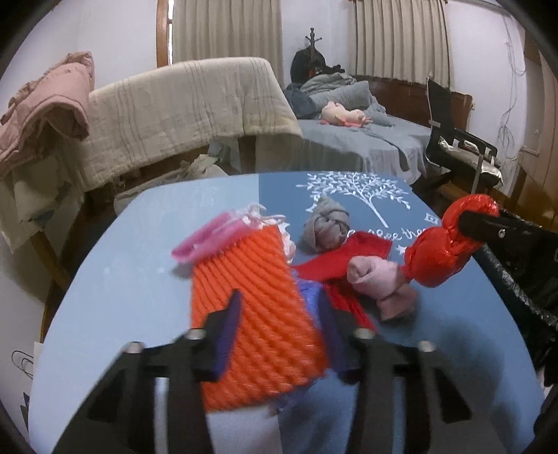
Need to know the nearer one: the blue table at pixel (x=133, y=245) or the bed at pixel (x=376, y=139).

the blue table

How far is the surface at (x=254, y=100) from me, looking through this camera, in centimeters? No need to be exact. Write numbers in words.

fifty-six centimetres

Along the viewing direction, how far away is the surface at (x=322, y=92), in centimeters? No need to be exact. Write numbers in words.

one hundred forty-two centimetres

